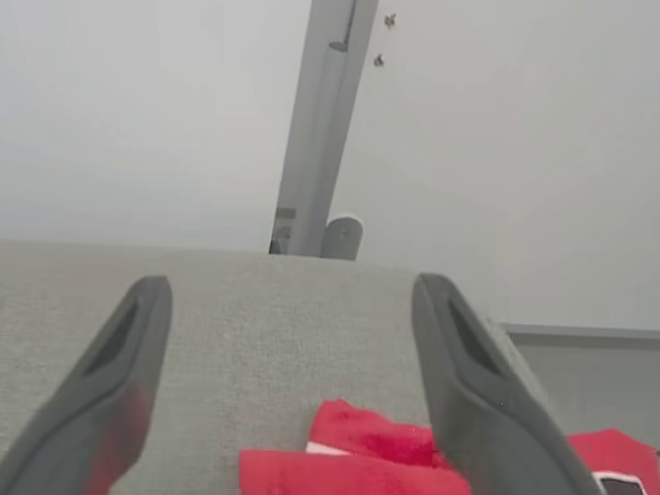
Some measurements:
The camera's distance to the spot at (142, 28) is greater than its distance to the spot at (7, 275) by 0.120 metres.
Measured point to point, the spot at (7, 275) and the spot at (98, 23) are 0.230 metres apart.
The spot at (270, 469) is at a depth of 0.250 metres.
The distance from the camera to the spot at (98, 23) is 0.462 metres.
